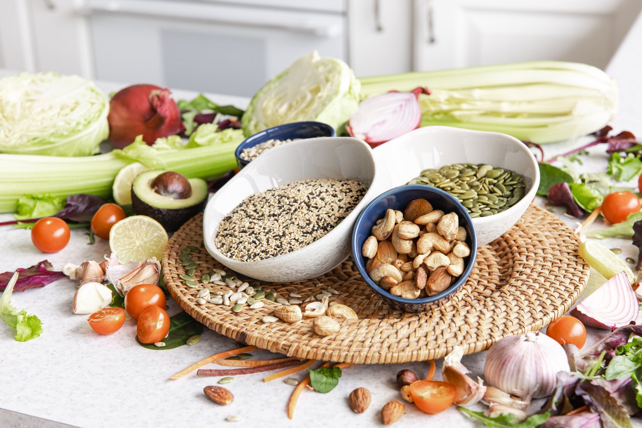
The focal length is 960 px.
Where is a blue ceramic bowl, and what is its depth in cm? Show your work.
Location: (401, 203)
Endpoints: (404, 185), (420, 311)
Apparent span = √((420 − 404)² + (311 − 185)²) = 127 px
True span ≈ 10.0 cm
Depth = focal length × true span ÷ apparent span = 960 × 10.0 ÷ 127 = 75.6 cm
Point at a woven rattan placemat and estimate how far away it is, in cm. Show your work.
Location: (390, 334)
Endpoints: (191, 314), (583, 285)
Apparent span = √((583 − 191)² + (314 − 285)²) = 393 px
True span ≈ 30.4 cm
Depth = focal length × true span ÷ apparent span = 960 × 30.4 ÷ 393 = 74.3 cm
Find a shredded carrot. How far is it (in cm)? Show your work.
Location: (212, 360)
Endpoints: (169, 377), (255, 346)
Apparent span = √((255 − 169)² + (377 − 346)²) = 91 px
True span ≈ 6.9 cm
Depth = focal length × true span ÷ apparent span = 960 × 6.9 ÷ 91 = 72.8 cm
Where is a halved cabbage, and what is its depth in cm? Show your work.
Location: (305, 95)
Endpoints: (242, 116), (357, 80)
Apparent span = √((357 − 242)² + (116 − 80)²) = 121 px
True span ≈ 13.0 cm
Depth = focal length × true span ÷ apparent span = 960 × 13.0 ÷ 121 = 103.1 cm
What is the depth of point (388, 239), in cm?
75.7
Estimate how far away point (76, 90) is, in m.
1.031
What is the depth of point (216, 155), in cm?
100.6
